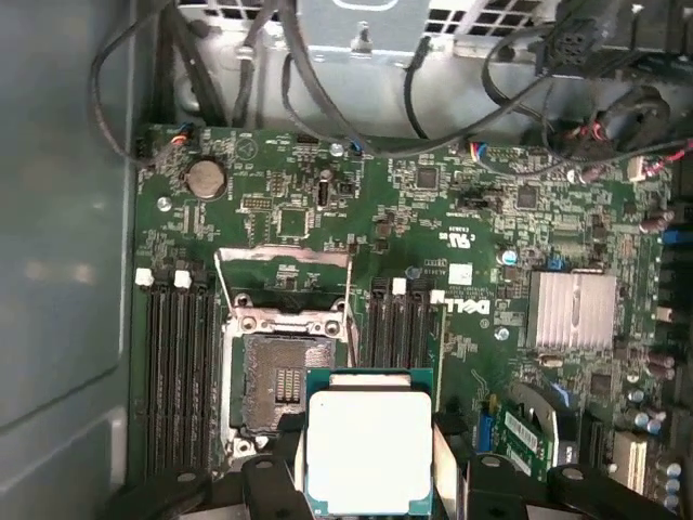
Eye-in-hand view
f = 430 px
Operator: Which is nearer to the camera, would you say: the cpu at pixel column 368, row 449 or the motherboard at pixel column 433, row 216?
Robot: The cpu.
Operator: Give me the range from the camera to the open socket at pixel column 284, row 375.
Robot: 0.244 m.
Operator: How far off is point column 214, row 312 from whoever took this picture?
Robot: 0.244 m.
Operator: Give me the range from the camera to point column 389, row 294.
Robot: 0.236 m.
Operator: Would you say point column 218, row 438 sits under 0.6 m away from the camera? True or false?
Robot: True.
